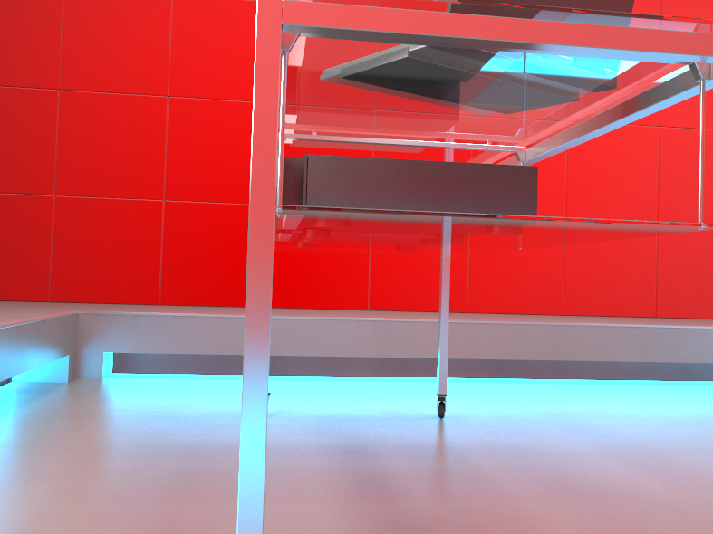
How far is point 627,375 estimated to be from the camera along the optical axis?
347 centimetres

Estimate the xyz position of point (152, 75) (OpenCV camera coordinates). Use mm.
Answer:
(-974, -917, 3857)

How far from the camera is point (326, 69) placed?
1.08 meters

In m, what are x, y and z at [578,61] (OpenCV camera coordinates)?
(0.28, -0.26, 0.99)

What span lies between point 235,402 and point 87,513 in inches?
48.0

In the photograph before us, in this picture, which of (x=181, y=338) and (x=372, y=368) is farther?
(x=372, y=368)

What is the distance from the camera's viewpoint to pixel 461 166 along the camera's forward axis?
112 centimetres

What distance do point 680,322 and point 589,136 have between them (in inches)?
104

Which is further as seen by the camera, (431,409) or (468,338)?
(468,338)

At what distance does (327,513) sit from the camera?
1390 millimetres

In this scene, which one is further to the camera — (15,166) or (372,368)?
(15,166)

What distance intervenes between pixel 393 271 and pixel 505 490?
2.44 metres

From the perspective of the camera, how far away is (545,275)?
4.06 m

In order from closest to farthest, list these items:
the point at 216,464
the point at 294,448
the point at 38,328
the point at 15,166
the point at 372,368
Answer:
the point at 216,464
the point at 294,448
the point at 38,328
the point at 372,368
the point at 15,166

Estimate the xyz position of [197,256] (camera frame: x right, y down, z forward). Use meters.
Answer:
(-0.76, -0.05, 3.87)

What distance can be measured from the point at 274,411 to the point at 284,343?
0.70 m

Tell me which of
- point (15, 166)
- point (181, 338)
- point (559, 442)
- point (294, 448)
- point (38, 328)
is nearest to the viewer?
point (294, 448)

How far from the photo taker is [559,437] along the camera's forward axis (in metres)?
2.12

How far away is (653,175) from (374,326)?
6.26ft

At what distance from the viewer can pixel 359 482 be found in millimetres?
1604

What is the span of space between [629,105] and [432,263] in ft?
9.40

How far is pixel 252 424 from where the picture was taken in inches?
30.5

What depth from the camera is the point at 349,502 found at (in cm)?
146
